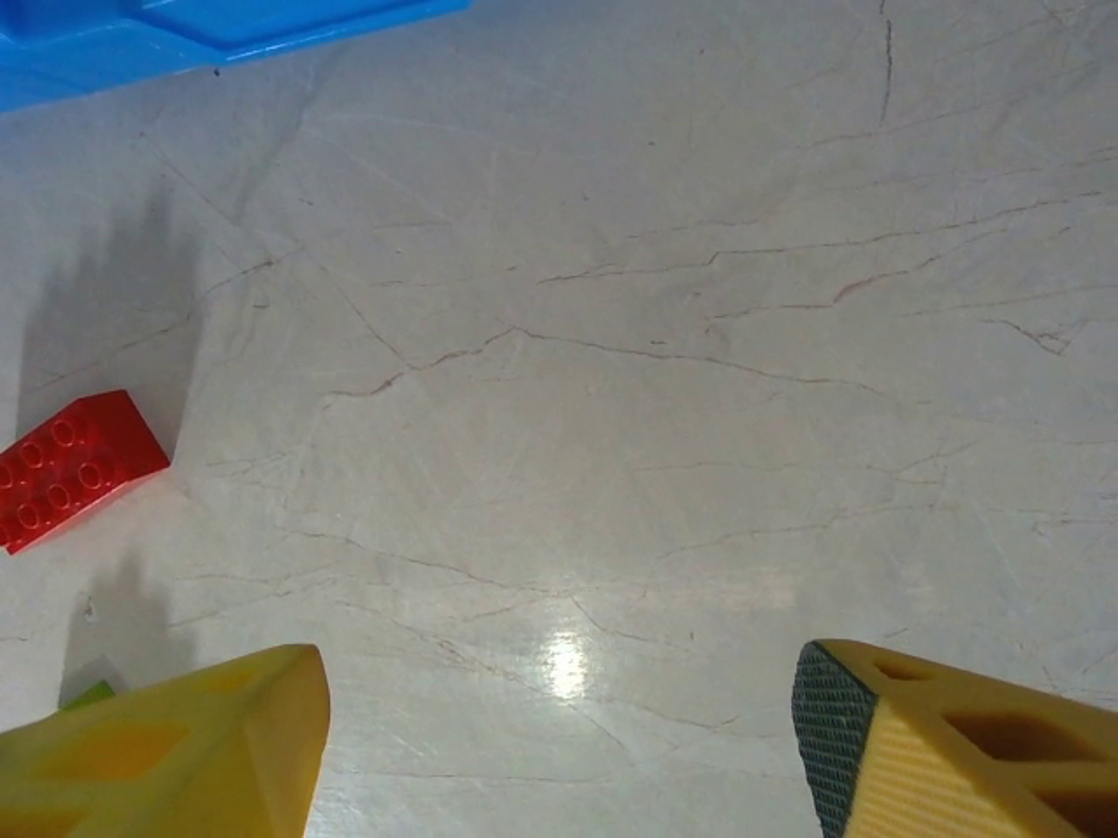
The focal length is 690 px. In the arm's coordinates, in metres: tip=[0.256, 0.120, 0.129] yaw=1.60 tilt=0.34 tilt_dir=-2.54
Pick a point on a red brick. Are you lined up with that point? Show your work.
Red brick: at (74, 468)
Where the gripper would land: (634, 472)
Gap right in the image ≈ -0.185 m
Gap up in the image ≈ -0.002 m
Image right, in the arm's axes = (cos(yaw), sin(yaw)) = (cos(1.60), sin(1.60)) = (-0.029, 1.000)
Image up, in the arm's axes = (-sin(yaw), cos(yaw)) = (-1.000, -0.029)
Move = gap right × image right + gap up × image up = -0.185 × (-0.029, 1.000) + (-0.002) × (-1.000, -0.029) = (0.007, -0.185) m
Target = tip + move = (0.256, 0.120) + (0.007, -0.185) = (0.263, -0.065) m
Distance to move = √(0.007² + (-0.185)²) = 0.185 m
Lined up (within 0.02 m)? 0.185 ≥ 0.02, so no
